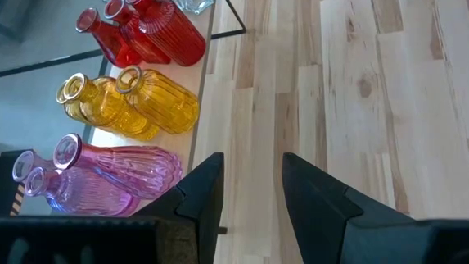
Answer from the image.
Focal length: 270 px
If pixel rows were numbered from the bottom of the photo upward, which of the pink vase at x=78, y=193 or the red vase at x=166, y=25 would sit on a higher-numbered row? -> the red vase
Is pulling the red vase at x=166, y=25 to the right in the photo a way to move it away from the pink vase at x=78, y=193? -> yes
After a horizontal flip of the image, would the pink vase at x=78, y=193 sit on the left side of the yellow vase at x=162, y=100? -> no
